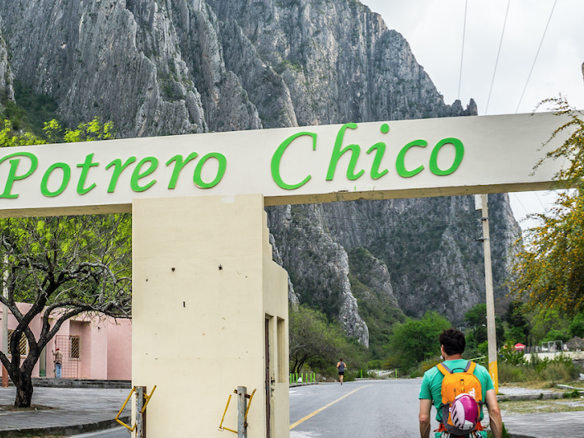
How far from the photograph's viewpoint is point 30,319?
1915 centimetres

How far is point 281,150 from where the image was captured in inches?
457

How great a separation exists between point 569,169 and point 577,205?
5.16ft

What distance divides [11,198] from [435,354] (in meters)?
65.8

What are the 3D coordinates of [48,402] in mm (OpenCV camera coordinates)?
(-7187, 5372, 24446)

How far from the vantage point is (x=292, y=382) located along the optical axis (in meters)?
48.8

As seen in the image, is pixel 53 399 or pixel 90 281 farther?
pixel 53 399

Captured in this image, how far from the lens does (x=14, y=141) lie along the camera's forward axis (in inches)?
775

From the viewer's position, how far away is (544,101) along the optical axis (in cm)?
1105

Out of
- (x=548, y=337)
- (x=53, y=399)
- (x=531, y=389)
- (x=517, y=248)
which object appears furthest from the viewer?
(x=548, y=337)

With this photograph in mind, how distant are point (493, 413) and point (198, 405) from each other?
18.0 feet

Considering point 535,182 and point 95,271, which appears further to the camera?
point 95,271

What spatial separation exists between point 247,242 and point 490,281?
1254 centimetres

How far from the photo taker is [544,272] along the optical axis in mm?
9506

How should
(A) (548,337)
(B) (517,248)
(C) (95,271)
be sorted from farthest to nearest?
(A) (548,337), (C) (95,271), (B) (517,248)

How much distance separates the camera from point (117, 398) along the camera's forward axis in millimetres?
29632

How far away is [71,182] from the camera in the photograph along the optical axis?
12.3 metres

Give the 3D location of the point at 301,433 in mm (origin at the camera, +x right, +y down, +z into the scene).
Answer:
(163, 4326, 17148)

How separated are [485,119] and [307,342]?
53.3 m

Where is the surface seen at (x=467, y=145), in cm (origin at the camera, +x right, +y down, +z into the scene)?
(238, -101, 1141)

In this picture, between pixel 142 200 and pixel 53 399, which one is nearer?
pixel 142 200

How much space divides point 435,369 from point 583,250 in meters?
3.11

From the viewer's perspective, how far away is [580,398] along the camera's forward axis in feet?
86.6
